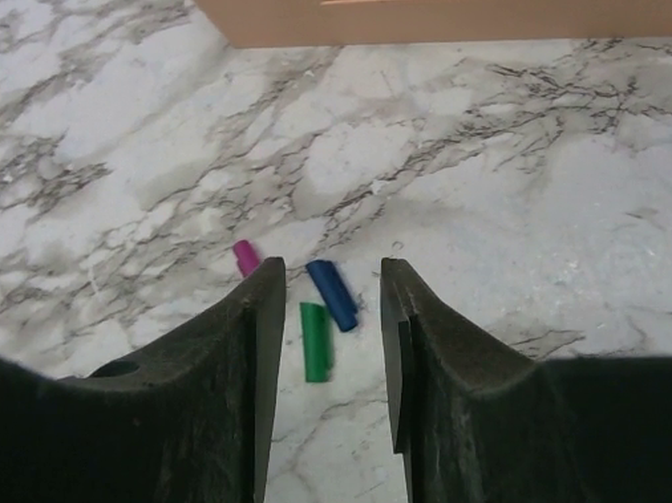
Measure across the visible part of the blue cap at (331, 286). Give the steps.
Actual size ≈ 4.1 cm
Edge pixels: (317, 261), (354, 328)
Apparent size = √((354 - 317)² + (328 - 261)²) = 77 px
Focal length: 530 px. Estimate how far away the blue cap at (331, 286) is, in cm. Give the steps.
Distance from the camera = focal length · actual size / apparent size = 530 · 4.1 / 77 = 28.2 cm
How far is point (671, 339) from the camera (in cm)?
23.6
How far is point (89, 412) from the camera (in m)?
0.042
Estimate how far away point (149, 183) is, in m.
0.342
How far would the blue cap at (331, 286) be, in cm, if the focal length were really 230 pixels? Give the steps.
Distance from the camera = focal length · actual size / apparent size = 230 · 4.1 / 77 = 12.2 cm
